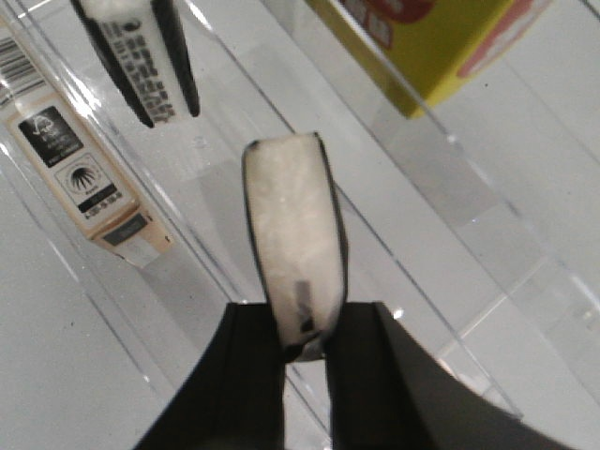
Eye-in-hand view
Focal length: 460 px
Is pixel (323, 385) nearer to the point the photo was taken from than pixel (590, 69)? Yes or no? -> Yes
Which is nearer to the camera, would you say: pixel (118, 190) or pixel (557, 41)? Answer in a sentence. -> Pixel (118, 190) is closer.
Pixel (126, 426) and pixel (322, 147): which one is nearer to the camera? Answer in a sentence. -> It looks like pixel (322, 147) is nearer.
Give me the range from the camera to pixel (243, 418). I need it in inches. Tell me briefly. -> Close to 2.9 in.
